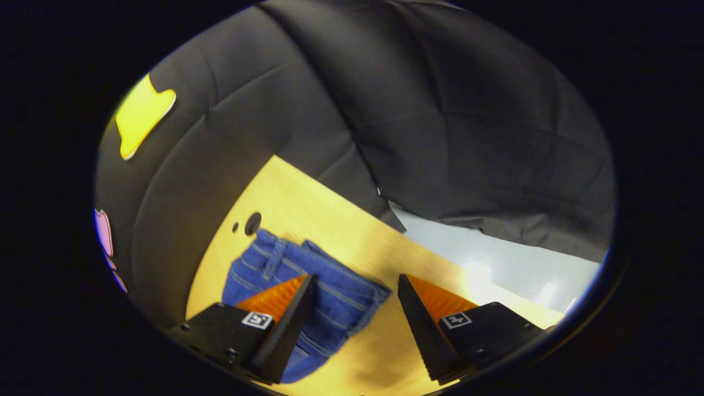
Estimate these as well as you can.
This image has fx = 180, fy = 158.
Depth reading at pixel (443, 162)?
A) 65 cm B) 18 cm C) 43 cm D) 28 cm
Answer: C)
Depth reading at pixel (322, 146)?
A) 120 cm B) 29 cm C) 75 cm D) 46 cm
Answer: D)
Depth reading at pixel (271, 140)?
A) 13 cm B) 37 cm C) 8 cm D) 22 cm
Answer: B)
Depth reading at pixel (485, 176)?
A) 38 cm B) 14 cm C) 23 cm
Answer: A)
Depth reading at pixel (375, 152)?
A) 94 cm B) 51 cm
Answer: B)
